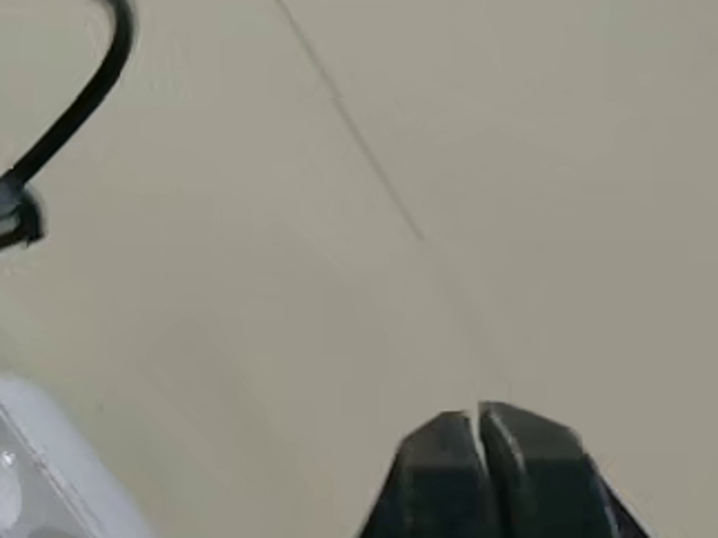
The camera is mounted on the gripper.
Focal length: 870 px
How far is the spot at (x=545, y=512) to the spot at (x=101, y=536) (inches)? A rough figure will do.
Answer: 3 in
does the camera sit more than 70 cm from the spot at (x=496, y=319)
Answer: no
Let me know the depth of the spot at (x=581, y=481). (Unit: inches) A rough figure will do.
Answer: 3 in
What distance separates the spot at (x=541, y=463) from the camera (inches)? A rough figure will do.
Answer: 3 in
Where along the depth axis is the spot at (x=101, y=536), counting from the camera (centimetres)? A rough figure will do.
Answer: 12 cm
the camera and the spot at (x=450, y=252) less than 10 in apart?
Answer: no
